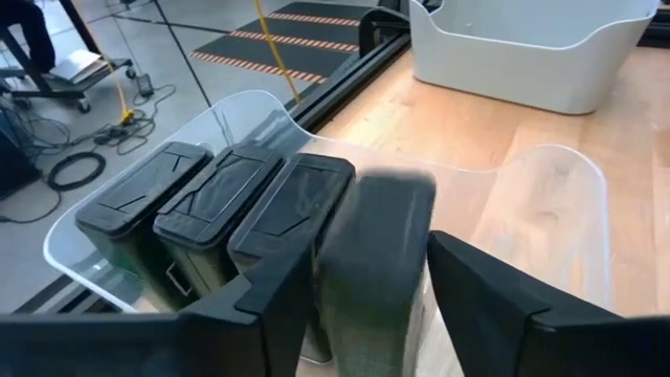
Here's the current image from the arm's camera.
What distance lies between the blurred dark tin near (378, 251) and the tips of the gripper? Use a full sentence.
The blurred dark tin near (378, 251) lies roughly 1.1cm from the fingertips.

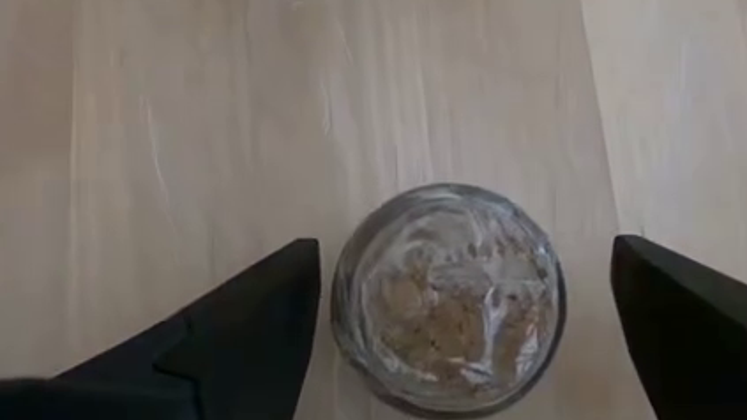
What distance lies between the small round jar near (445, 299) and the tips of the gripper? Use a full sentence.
The small round jar near (445, 299) lies roughly 2.3cm from the fingertips.

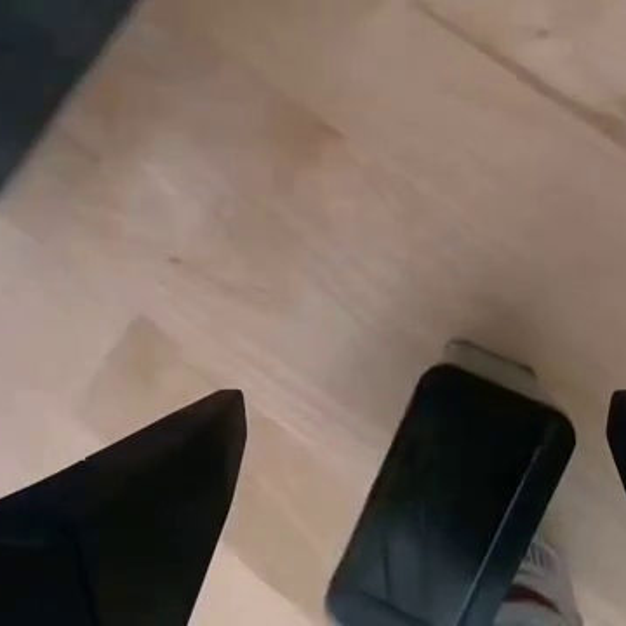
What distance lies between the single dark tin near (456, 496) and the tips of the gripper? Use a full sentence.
The single dark tin near (456, 496) lies roughly 1.5cm from the fingertips.

